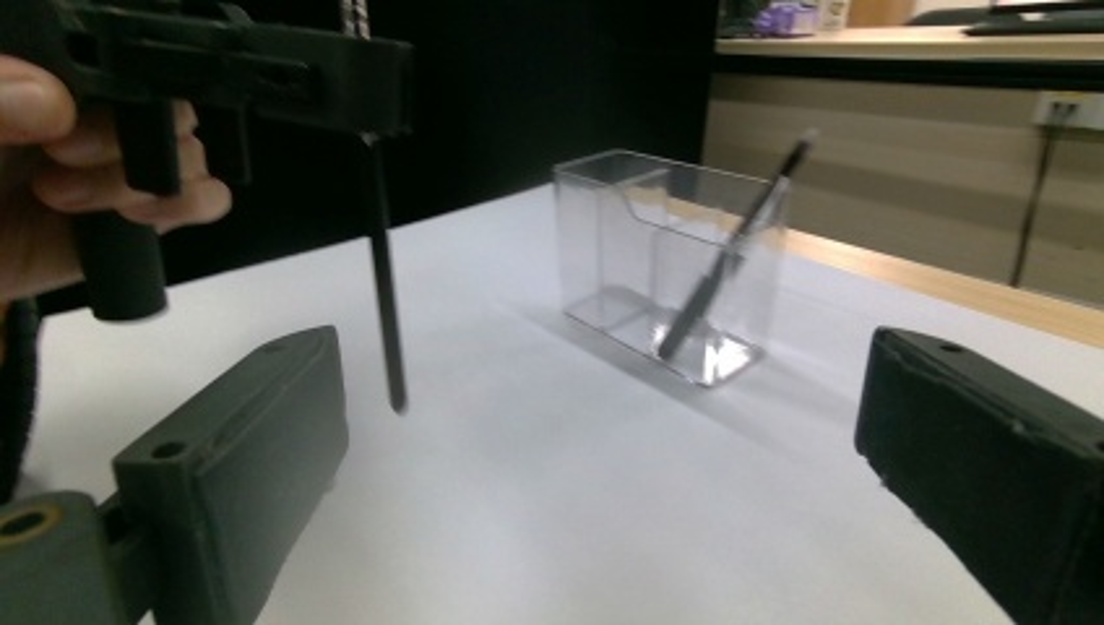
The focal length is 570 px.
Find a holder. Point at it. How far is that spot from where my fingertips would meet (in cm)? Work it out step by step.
Where the fingertips would meet: at (596, 344), depth ≈ 11.2 cm
Holder: at (641, 227), depth ≈ 29.8 cm
Ahead = object depth − fingertip depth = 29.8 − 11.2 = 18.6 cm
Right of the fingertips ≈ 3.9 cm
Down from the fingertips ≈ -5.1 cm
Straight-line distance = √(ahead² + right² + down²) = √(18.6² + 3.9² + (-5.1)²) = 19.7 cm
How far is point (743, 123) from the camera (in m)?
1.580
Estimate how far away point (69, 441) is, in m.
0.298
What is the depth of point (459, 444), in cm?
27.9
